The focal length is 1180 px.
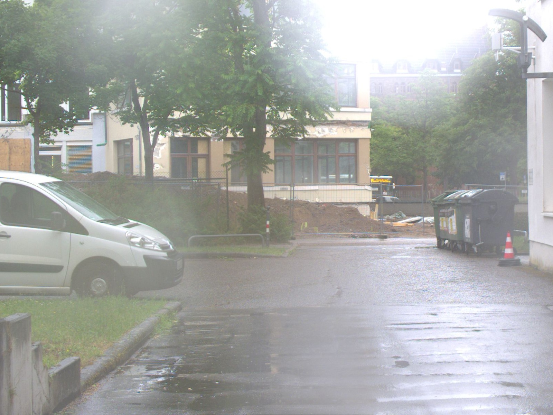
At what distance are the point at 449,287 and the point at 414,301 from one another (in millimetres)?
2280

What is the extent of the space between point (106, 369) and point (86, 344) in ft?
4.16

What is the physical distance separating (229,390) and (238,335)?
3450 millimetres

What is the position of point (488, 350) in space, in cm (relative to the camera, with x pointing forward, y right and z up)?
(1140, 204, -136)

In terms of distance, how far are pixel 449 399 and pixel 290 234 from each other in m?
24.6

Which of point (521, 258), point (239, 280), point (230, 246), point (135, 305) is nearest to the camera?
point (135, 305)

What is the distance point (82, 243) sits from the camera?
626 inches

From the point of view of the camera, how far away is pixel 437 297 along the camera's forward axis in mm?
16387

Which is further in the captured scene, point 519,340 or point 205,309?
point 205,309

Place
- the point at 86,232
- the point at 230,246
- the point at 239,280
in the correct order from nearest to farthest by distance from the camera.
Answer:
the point at 86,232 < the point at 239,280 < the point at 230,246

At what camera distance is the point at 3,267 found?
1599 cm

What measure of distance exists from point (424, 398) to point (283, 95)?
2265 cm

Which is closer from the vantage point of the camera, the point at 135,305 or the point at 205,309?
the point at 135,305

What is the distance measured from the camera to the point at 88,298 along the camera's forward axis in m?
15.2

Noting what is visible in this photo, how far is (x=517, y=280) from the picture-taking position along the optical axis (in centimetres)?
1938

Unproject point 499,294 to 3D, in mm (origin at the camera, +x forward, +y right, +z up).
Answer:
(16666, 3148, -1219)

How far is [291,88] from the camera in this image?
34189 mm

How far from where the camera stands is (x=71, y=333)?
11.9 meters

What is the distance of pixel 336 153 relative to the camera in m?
64.4

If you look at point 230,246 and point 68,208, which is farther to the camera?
point 230,246

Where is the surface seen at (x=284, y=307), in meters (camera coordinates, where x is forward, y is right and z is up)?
(16.00, 0.11, -1.34)

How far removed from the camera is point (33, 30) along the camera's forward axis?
31774mm

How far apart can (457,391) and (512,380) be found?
2.00 ft
